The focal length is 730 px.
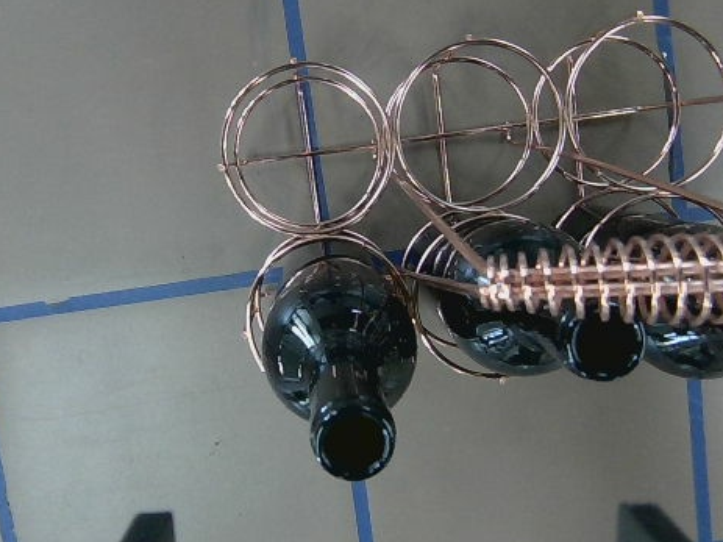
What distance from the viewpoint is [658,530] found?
0.438 feet

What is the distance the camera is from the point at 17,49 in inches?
17.89

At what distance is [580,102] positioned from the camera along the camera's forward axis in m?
0.481

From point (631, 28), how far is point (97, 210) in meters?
0.369

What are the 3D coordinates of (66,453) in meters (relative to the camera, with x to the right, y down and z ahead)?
(-0.202, 0.125, 0.493)

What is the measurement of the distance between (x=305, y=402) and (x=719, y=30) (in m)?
0.373

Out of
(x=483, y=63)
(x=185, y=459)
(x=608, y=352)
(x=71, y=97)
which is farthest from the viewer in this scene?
(x=185, y=459)

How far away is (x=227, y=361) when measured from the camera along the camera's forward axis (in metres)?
0.491

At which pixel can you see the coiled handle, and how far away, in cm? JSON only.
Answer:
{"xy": [661, 278], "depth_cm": 16.5}

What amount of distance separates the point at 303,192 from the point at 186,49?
119 mm

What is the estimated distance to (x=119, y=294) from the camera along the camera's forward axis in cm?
48.0

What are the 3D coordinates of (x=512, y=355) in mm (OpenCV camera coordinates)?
(67, 37, 324)

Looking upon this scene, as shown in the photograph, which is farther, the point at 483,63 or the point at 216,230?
the point at 216,230

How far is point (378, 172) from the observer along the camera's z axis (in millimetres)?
424

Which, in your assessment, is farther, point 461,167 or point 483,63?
point 461,167

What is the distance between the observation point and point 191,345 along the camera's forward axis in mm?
488

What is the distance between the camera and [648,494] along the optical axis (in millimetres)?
521

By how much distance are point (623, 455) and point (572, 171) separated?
20.2 cm
